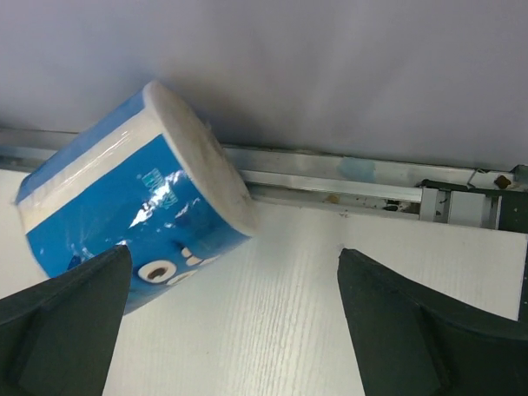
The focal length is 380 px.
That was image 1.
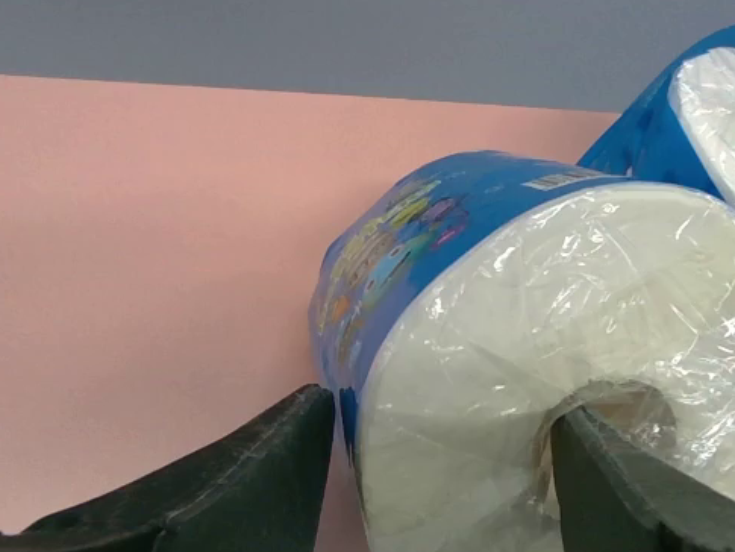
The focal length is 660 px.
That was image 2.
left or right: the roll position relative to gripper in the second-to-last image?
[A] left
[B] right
A
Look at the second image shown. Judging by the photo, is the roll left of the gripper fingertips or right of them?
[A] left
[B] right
B
